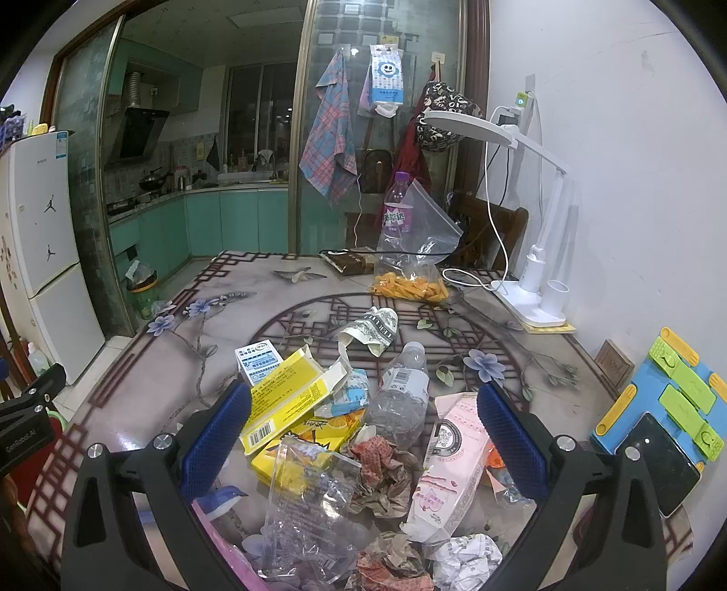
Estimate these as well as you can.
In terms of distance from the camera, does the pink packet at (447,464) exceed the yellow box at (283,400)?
no
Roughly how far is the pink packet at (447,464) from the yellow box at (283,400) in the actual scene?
roughly 0.158m
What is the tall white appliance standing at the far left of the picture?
A refrigerator.
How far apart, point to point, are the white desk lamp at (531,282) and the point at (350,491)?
roughly 0.616m
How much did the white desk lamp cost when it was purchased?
The price of the lamp cannot be determined from the photo.
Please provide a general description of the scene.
A table decorated with flowers and lattice patterns holds a pile of discarded packaging, including cartons, crumpled paper and clear plastic, with a gripper reaching in from the bottom of the view. A white lamp stands towards the back of the table on the right. Behind it, an open doorway with glass panels leads to a kitchen with green cabinets.
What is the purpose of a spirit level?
A spirit level is used to check whether a surface is exactly horizontal or vertical.
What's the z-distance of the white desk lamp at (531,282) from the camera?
roughly 0.590m
